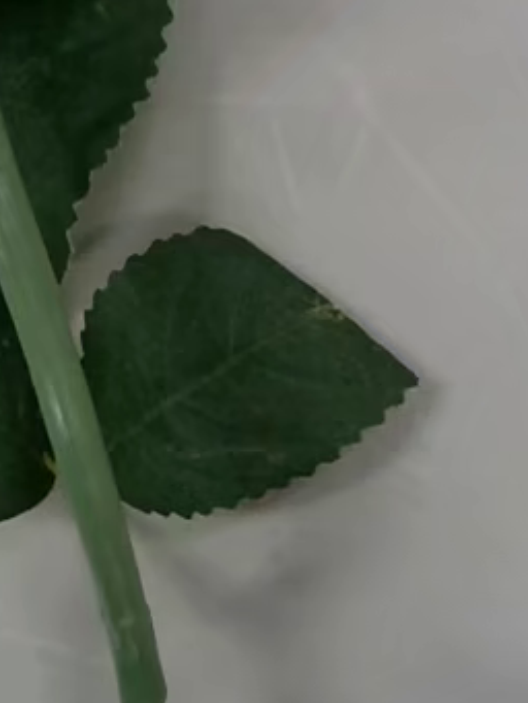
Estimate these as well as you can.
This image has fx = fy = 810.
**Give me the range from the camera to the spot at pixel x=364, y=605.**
Depth: 10.2 cm.

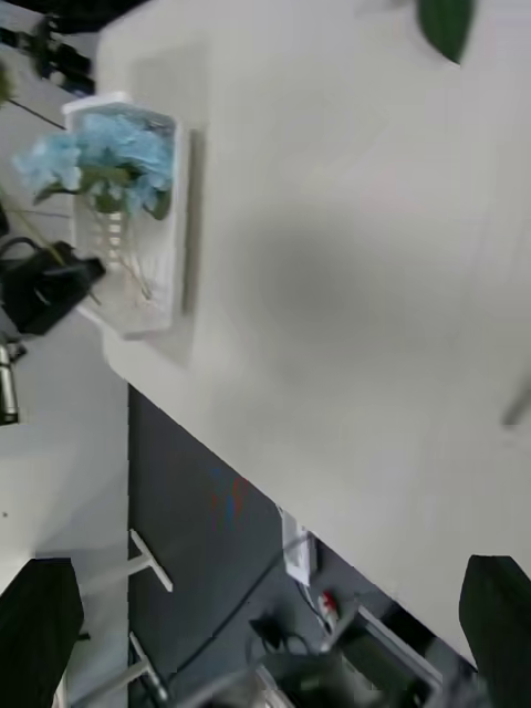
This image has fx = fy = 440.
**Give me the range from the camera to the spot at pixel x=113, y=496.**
Depth: 304.6 cm.

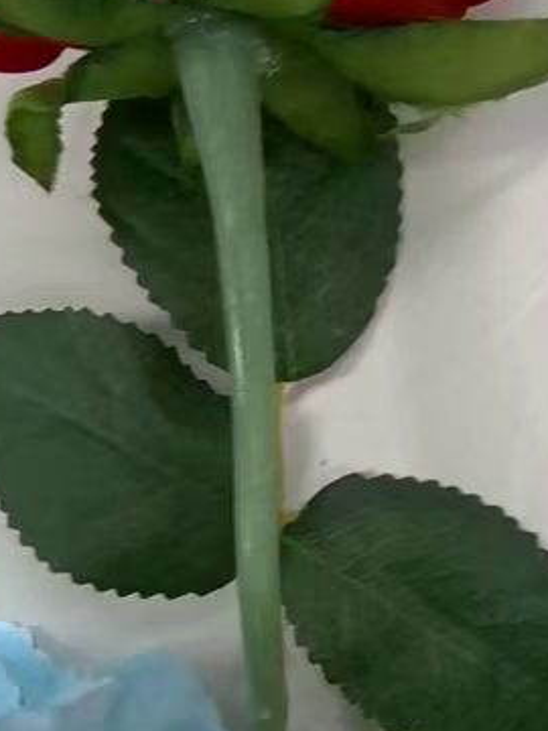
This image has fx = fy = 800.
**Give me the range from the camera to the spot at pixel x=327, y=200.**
Depth: 10.9 cm.

